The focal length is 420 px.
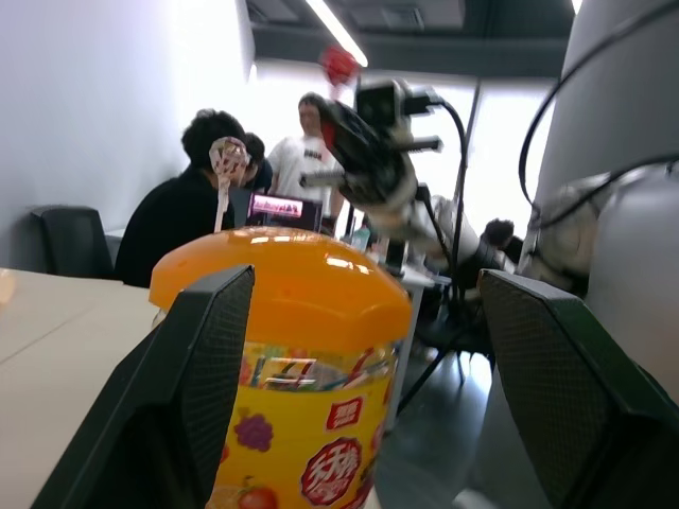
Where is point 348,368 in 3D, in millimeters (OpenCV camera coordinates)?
(5, 50, 189)

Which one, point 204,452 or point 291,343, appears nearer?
point 204,452

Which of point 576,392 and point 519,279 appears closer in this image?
point 576,392

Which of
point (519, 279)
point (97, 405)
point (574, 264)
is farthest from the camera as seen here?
point (574, 264)

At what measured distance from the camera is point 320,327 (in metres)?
0.187

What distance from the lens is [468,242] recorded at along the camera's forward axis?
0.431 metres

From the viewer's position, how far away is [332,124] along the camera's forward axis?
32.8 centimetres

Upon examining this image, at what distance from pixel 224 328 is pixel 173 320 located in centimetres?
1.3

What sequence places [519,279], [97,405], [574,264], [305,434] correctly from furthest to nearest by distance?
[574,264], [305,434], [519,279], [97,405]

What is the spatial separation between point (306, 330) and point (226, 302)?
106 mm

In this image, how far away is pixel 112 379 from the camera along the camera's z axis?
0.206 feet

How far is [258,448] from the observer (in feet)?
0.584

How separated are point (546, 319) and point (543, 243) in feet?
1.189

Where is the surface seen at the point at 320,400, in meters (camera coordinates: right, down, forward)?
(-0.007, 0.063, 0.183)

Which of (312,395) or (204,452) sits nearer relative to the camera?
(204,452)

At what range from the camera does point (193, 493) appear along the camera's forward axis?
0.218 feet

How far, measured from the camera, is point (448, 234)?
428 millimetres

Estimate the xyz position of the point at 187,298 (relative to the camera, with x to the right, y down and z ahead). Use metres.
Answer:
(-0.027, 0.008, 0.076)

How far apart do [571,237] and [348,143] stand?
0.212 metres

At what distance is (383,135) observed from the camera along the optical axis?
14.36 inches

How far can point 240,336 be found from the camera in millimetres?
94

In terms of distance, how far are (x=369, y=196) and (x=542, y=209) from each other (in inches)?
7.32

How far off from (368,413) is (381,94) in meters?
0.275
